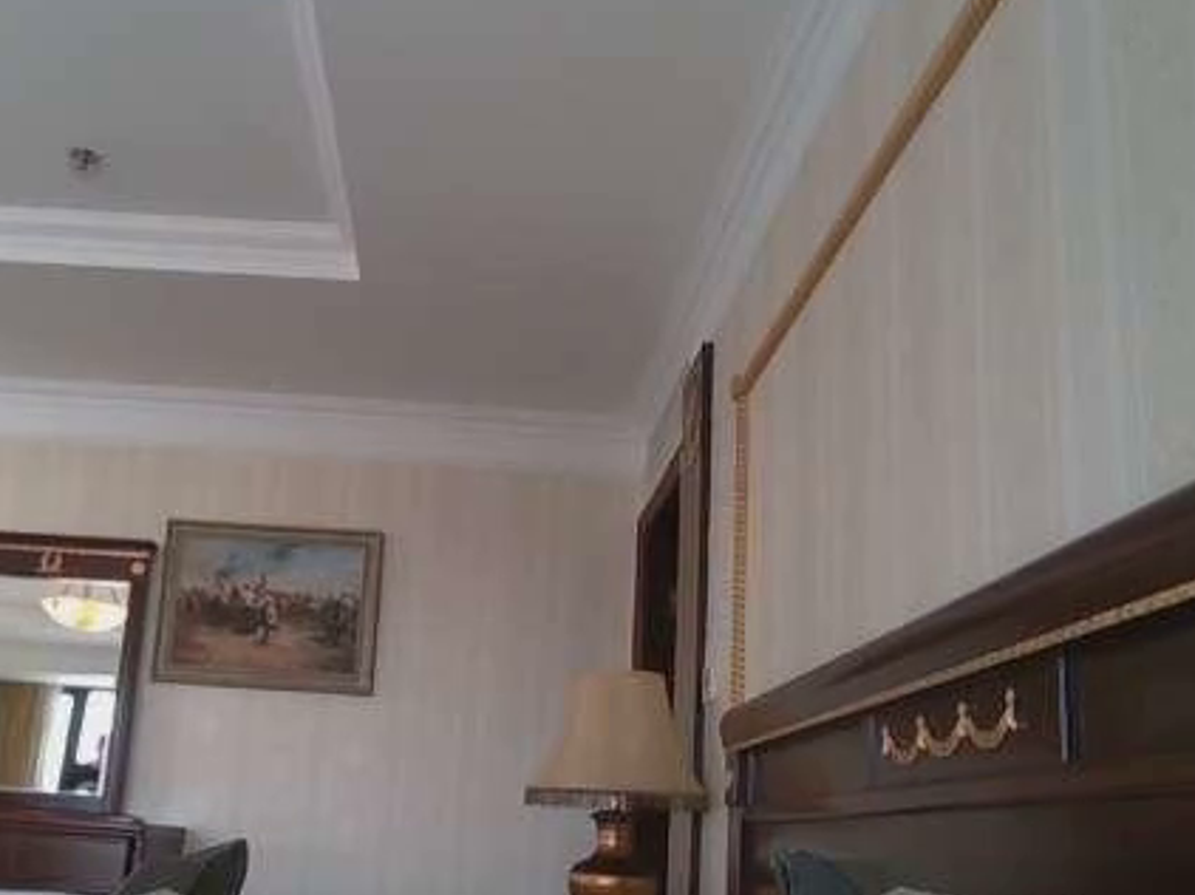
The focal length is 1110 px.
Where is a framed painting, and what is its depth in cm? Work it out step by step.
Pixel: (267, 607)
Endpoints: (164, 600), (378, 614)
Size in the image = √((378 − 164)² + (614 − 600)²) = 214 px
True size ≈ 78.0 cm
Distance = focal length × true size / size in the image = 1110 × 78.0 / 214 = 404.6 cm
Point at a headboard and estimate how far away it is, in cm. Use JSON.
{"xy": [1131, 734], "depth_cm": 89.2}
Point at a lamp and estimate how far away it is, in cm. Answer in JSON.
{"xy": [621, 763], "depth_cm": 252.0}
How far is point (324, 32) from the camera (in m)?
2.27
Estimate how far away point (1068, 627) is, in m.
0.96
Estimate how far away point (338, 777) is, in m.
3.90
